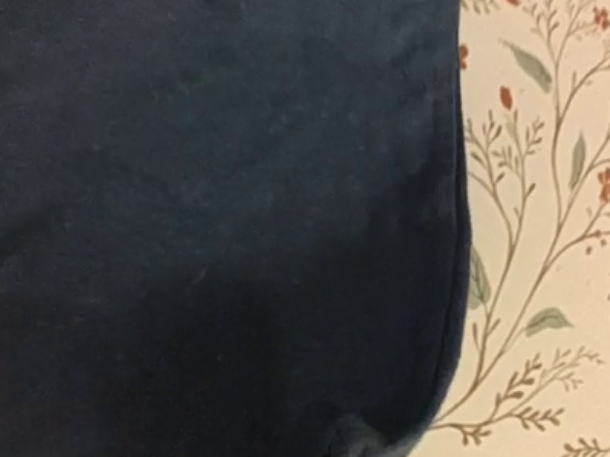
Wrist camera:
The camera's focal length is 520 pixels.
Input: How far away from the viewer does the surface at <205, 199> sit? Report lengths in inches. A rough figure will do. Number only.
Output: 6
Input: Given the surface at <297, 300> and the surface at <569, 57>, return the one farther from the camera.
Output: surface at <569, 57>
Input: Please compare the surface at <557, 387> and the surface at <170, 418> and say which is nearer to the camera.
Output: surface at <170, 418>
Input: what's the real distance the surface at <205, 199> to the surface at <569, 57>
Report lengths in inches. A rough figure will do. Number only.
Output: 7
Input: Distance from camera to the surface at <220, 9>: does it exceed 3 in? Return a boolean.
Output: true
